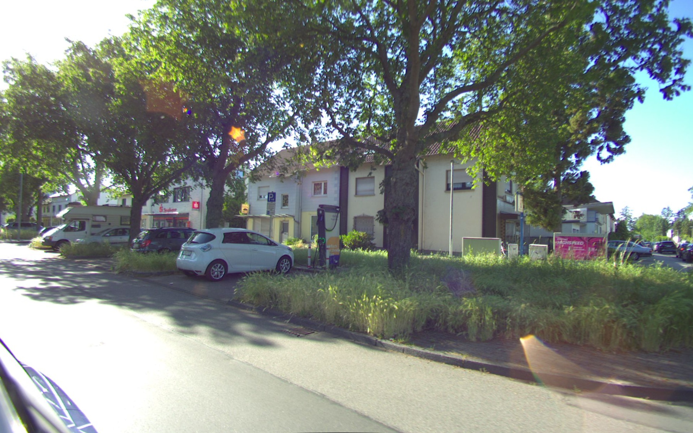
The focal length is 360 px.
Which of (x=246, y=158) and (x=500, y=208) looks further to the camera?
(x=500, y=208)

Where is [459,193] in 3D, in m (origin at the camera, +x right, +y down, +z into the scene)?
(7.56, -1.37, 22.98)

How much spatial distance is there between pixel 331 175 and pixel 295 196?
156 inches

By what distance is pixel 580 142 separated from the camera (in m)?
16.1

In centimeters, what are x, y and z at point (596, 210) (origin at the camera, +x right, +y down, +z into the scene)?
(2219, -41, 3134)

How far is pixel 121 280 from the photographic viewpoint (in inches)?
415

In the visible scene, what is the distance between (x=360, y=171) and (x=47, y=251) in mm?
20841

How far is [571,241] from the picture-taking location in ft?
53.4

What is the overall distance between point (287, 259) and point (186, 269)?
132 inches

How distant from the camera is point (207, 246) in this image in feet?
34.6

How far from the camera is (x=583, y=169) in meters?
17.2

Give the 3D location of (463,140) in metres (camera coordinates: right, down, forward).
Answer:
(4.18, -2.47, 12.24)

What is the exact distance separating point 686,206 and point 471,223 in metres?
60.3

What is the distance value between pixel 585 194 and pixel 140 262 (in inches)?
812

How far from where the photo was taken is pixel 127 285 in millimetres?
9800

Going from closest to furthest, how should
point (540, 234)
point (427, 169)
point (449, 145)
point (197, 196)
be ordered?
point (449, 145), point (427, 169), point (540, 234), point (197, 196)

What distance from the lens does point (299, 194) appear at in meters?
31.8

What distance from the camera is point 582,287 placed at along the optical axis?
7.60 m

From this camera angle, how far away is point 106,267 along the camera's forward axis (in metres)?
13.9

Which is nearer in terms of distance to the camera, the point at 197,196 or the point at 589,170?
the point at 589,170

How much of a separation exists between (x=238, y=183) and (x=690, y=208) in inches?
2866

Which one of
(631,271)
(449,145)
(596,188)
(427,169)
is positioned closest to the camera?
(631,271)

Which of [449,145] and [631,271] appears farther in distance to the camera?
[449,145]
